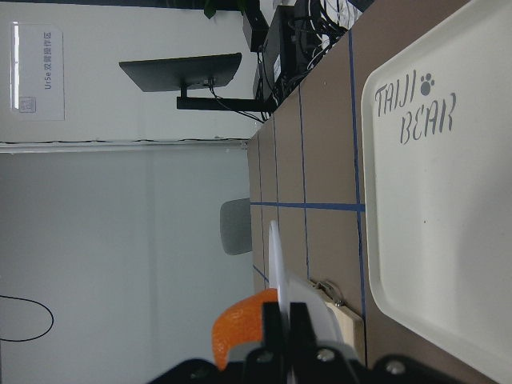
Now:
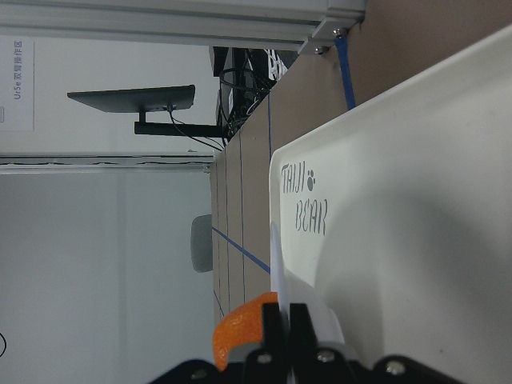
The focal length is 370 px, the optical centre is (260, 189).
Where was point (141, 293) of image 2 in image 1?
[171, 278]
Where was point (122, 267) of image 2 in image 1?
[152, 253]
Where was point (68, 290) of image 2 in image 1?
[101, 276]
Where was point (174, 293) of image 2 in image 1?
[204, 278]
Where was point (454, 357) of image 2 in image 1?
out of view
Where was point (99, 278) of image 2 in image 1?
[131, 264]
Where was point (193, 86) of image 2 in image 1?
[239, 54]
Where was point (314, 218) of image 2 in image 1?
[432, 119]
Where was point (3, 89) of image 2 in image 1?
[34, 79]
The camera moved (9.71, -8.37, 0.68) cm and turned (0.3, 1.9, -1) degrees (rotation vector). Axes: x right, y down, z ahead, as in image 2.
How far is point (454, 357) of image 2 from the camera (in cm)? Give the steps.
Same point in image 1: out of view, so can't triangulate
Depth ≈ 16.2 cm
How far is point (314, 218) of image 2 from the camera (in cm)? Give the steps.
Same point in image 1: (432, 119)
Lens distortion: small
Without the rotation = (432, 119) rotated by (-0.3, -1.9, 1) degrees = (418, 125)
Parallax in x = 418 - 314 = 104 px
Pixels from centre = 418 - 260 = 158 px
Depth = (focal length * move right - pixels from centre * move ahead) / parallax = (370 * 9.71 - 158 * 0.68) / 104 = (3592.7 - 107.44) / 104 = 3485.26 / 104 = 33.5 cm
